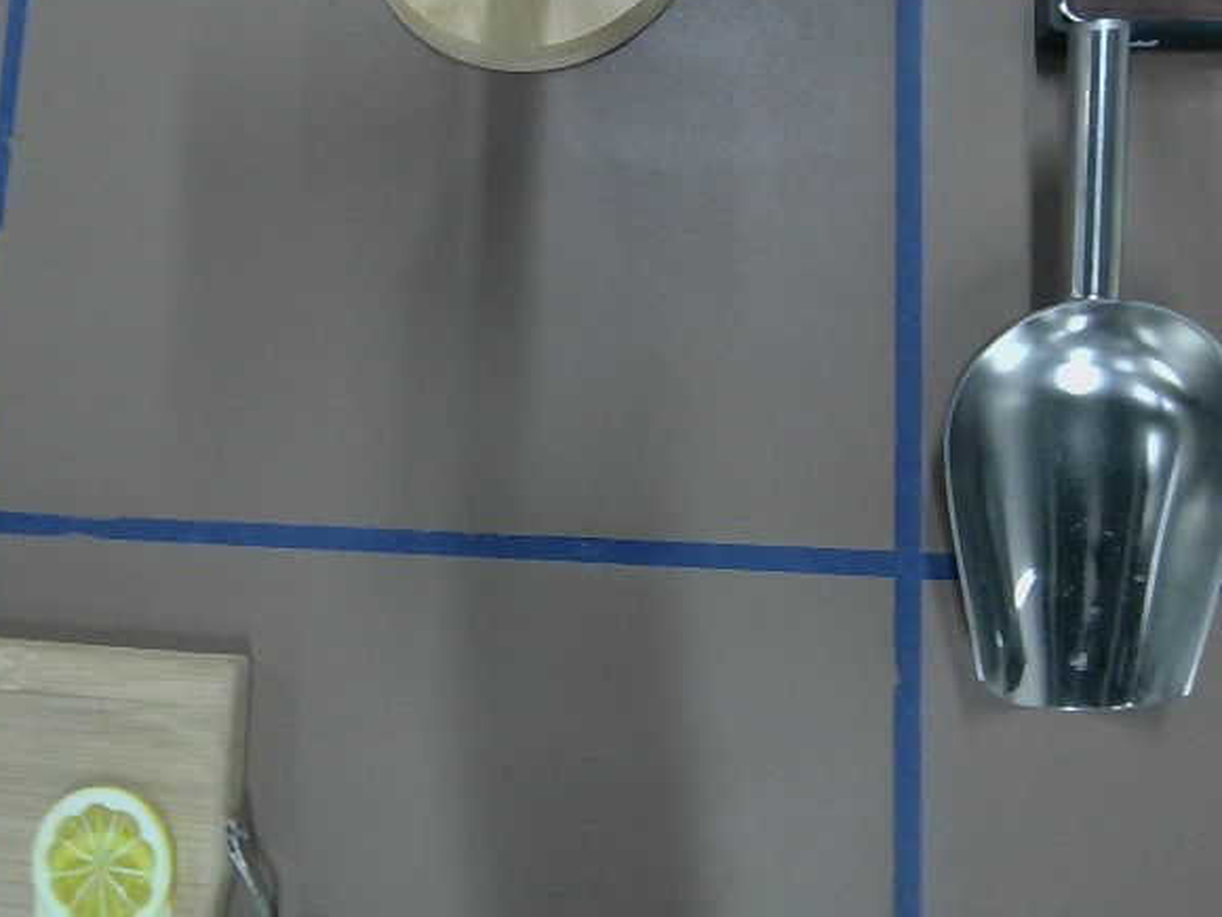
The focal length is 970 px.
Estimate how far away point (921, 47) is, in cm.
38.9
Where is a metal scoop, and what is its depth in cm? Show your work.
Pixel: (1083, 536)
Edges: (1081, 17), (1081, 709)
Size in pixels = 709 − 17 = 692 px
Real size ≈ 23.5 cm
Distance = focal length × real size ÷ size in pixels = 970 × 23.5 ÷ 692 = 32.9 cm
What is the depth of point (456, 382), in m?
0.40
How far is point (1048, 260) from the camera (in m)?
0.37
